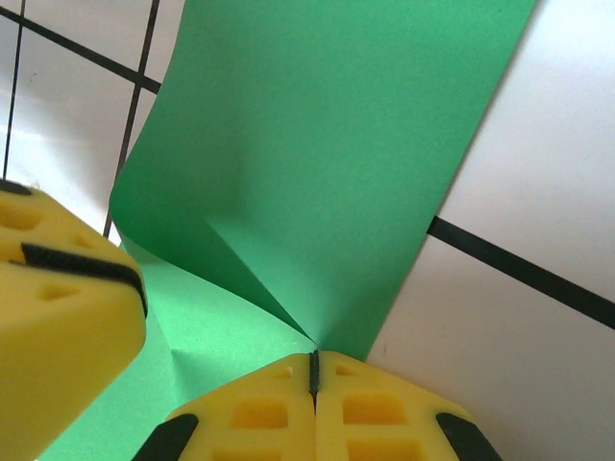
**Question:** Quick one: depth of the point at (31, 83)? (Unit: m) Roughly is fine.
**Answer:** Its depth is about 0.18 metres.

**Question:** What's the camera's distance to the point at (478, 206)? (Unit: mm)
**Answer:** Somewhere near 74 millimetres.

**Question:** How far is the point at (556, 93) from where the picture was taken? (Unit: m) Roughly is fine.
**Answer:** Somewhere near 0.07 metres.

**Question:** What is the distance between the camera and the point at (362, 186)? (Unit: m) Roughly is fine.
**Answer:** Estimated at 0.09 metres.

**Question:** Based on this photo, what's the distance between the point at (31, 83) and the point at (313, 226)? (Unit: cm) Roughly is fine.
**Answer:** Just about 17 centimetres.

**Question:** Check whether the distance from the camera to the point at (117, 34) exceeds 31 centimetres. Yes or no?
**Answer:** no

